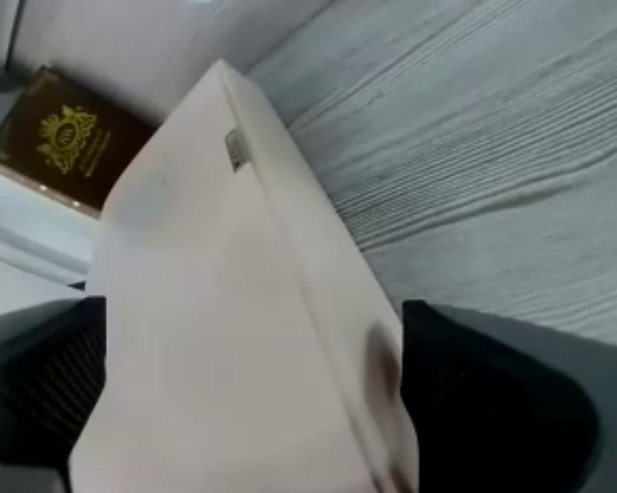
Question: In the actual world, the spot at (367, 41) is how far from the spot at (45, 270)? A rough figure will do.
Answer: 213 cm.

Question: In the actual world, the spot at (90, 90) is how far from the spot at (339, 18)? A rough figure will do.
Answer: 36 cm.

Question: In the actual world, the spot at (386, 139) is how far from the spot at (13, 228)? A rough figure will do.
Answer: 150 cm.

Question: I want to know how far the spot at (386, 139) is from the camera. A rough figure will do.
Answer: 18 cm.

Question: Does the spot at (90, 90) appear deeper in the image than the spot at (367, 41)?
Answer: Yes.

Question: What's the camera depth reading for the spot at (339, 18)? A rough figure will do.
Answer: 24 cm.

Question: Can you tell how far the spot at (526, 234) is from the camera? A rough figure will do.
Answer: 12 cm.

